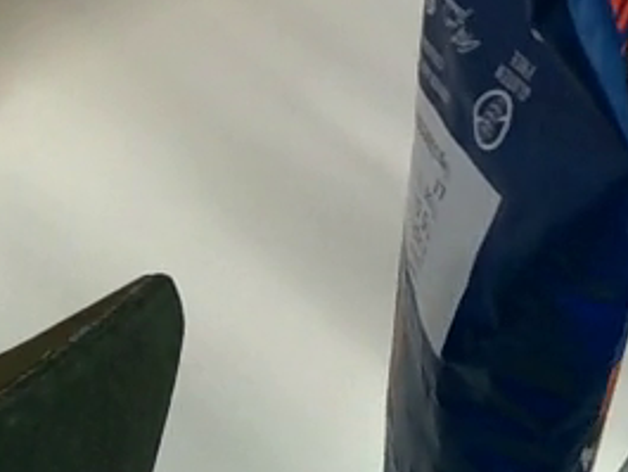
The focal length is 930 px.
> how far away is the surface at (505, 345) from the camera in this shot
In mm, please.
118 mm
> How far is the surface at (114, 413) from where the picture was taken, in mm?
124 mm
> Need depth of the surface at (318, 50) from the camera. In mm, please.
711 mm
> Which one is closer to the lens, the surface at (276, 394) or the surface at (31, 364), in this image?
the surface at (31, 364)
